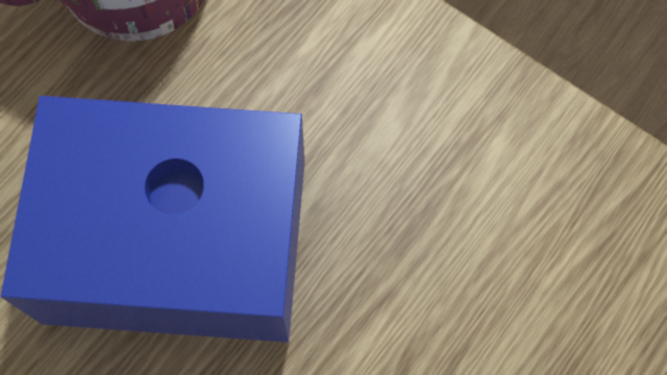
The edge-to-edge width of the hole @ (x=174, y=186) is 26 mm.
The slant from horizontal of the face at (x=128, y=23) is 83°.
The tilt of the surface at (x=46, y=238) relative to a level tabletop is 0°.
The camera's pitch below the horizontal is 71°.
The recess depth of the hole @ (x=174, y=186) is 14 mm.
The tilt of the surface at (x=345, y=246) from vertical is 90°.
